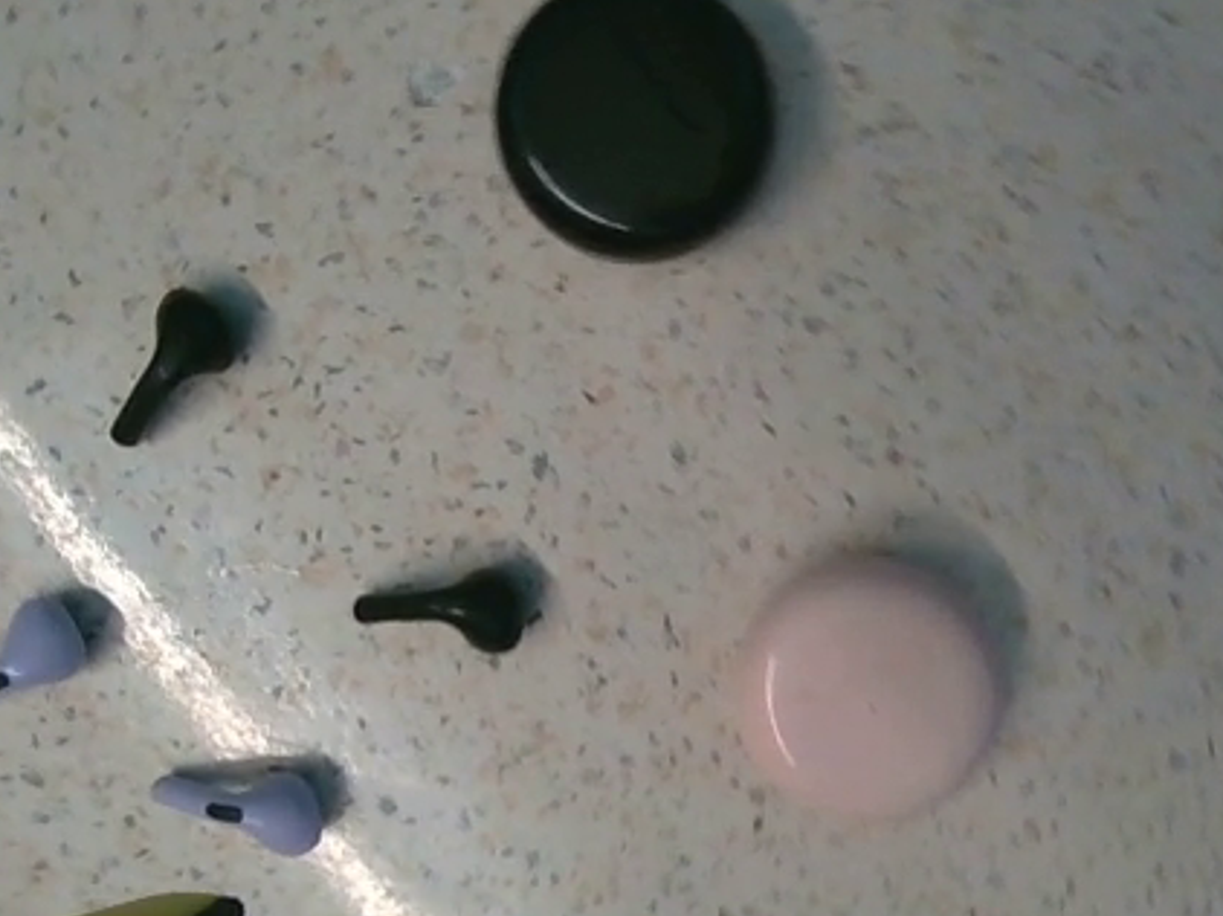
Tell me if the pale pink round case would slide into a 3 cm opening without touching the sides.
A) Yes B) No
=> B)
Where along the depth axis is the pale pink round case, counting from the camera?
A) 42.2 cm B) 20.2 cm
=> B)
